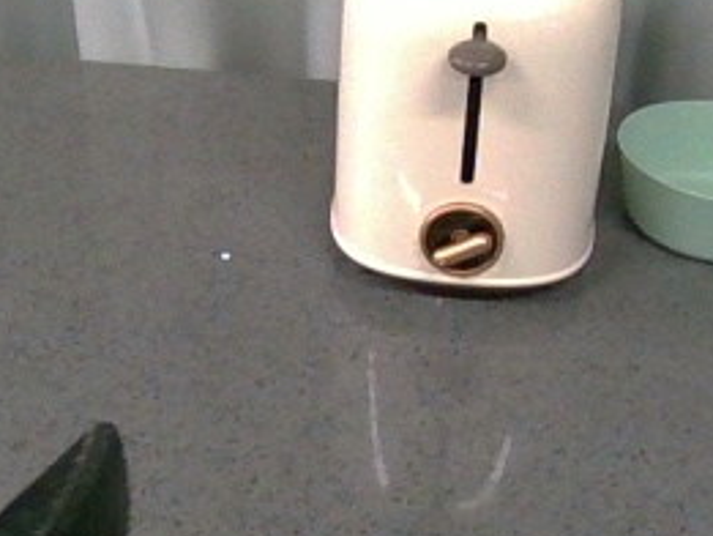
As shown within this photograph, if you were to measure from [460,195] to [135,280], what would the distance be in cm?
17.6

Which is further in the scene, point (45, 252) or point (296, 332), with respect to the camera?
point (45, 252)

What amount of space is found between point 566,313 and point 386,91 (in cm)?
14.7

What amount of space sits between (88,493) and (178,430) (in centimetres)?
38.3

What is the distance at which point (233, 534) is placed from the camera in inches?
16.38

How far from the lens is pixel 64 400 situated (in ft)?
1.573

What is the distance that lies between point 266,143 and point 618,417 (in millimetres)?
315

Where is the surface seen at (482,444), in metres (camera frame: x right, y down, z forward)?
(0.053, 0.074, 0.461)

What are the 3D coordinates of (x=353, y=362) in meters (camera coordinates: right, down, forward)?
(-0.001, 0.043, 0.508)

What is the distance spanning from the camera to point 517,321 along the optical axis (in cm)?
53.6

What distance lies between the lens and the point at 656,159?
0.646m

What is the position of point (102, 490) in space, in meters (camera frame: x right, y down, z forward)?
(-0.021, 0.019, 0.092)

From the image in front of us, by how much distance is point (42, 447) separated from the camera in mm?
454

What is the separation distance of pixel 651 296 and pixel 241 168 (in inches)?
10.17

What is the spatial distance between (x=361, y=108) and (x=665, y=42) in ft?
1.074

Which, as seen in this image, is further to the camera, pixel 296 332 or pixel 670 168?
pixel 670 168

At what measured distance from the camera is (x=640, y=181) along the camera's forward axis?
57.6 cm

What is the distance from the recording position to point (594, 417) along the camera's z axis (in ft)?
1.567

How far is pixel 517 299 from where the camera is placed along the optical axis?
21.73 inches

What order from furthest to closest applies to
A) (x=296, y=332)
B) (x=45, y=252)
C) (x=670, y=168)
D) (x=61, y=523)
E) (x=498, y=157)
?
(x=670, y=168) > (x=45, y=252) > (x=296, y=332) > (x=498, y=157) > (x=61, y=523)

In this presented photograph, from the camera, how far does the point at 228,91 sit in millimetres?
766

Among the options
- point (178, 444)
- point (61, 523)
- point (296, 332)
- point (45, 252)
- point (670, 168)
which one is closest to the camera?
point (61, 523)
